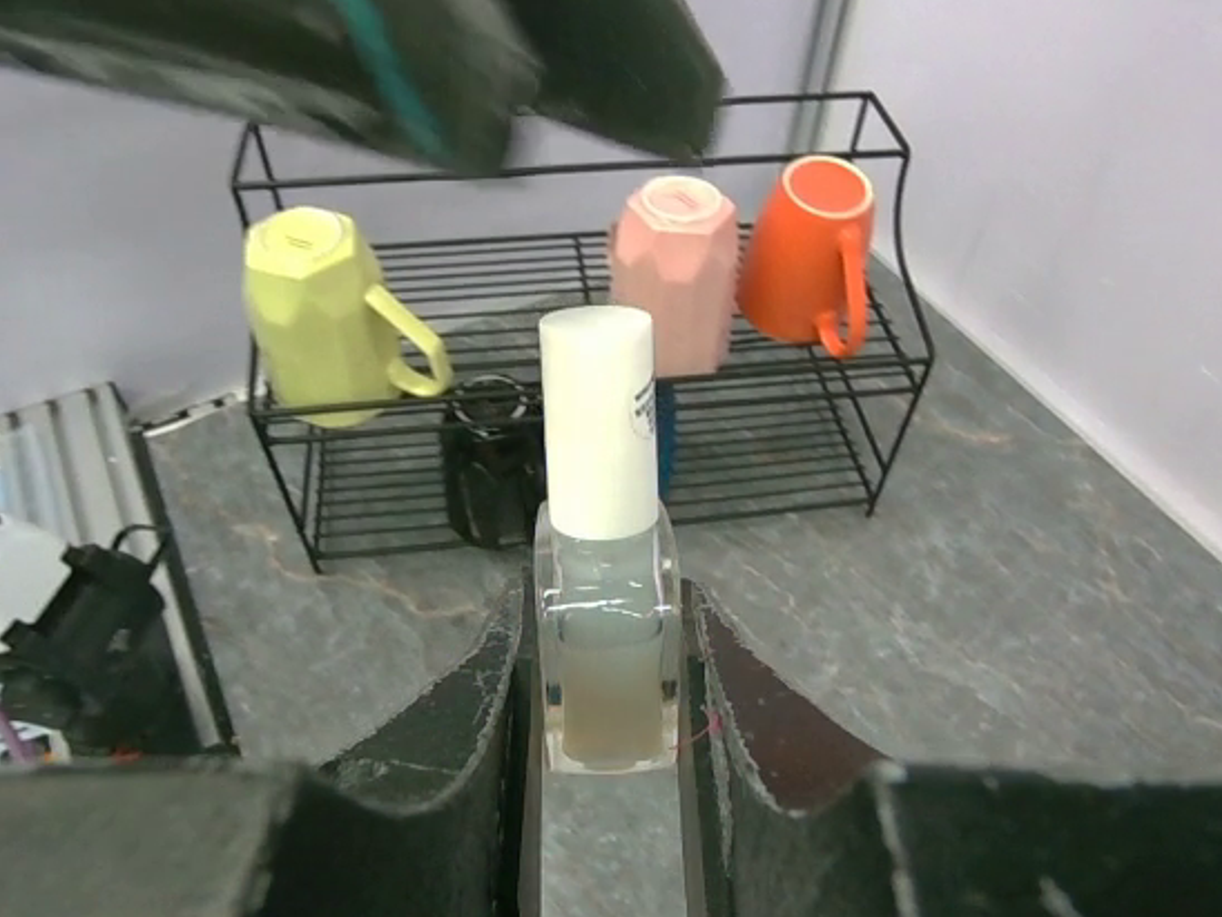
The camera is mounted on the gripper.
Q1. To stack the orange mug on top of the white cap seen at (596, 346), which way across the picture must the orange mug be moved, right or left?
a) left
b) right
A1. a

Q2. To move the orange mug toward the middle of the image, do I slide it right or left?
a) left
b) right
A2. a

Q3. When rendering a z-buffer whose values increase with distance from the camera, which has the larger value, the pale pink cup or the white cap seen at (596, 346)?
a) the pale pink cup
b) the white cap
A3. a

Q4. In a depth map coloured red for near and blue for far, would the orange mug be redder than the white cap seen at (596, 346)?
a) no
b) yes
A4. a

Q5. Should the robot plan a narrower path for the bottle seen at (605, 556) than for the pale pink cup?
a) yes
b) no
A5. a

